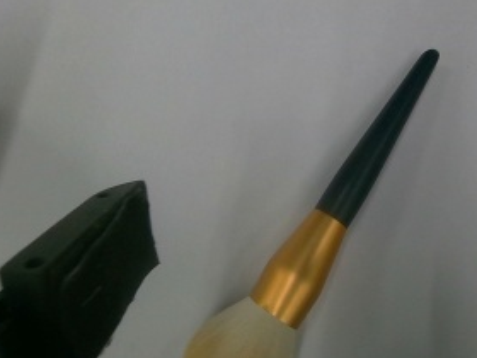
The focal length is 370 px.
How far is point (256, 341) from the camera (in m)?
0.132
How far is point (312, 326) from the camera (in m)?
0.164
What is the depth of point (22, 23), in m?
0.182
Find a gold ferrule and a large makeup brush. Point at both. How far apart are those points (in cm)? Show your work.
Gold ferrule: at (292, 282), depth ≈ 14.3 cm
Large makeup brush: at (244, 341), depth ≈ 13.2 cm
Gap in the image plane ≈ 2.5 cm
Depth gap = 14.3 − 13.2 = 1.1 cm
Total distance = √(gap in the image plane² + depth gap²) = √(2.5² + 1.1²) = 2.7 cm
